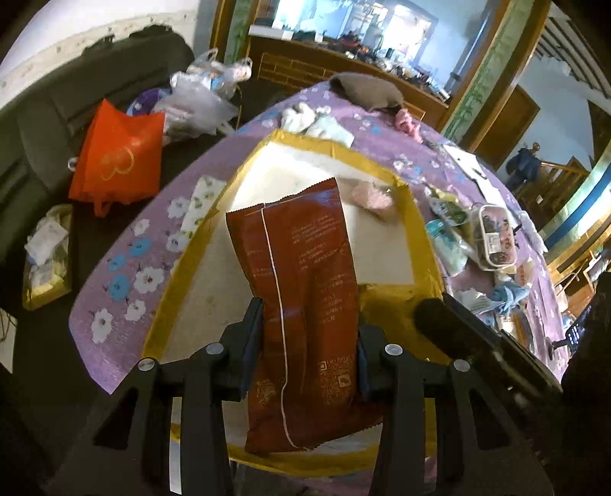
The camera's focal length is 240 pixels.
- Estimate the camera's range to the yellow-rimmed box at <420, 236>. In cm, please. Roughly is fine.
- 22 cm
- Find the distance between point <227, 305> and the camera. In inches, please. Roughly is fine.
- 6 in
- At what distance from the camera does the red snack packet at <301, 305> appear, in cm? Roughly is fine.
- 11 cm
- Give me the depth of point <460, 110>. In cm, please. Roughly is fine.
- 100 cm
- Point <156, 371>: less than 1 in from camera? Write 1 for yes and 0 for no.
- 0
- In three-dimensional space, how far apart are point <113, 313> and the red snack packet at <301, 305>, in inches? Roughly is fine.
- 6 in
